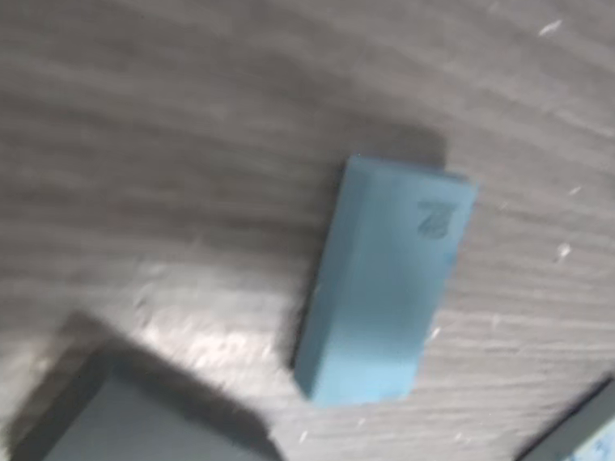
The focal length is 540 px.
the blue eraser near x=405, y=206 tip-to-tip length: 45 millimetres
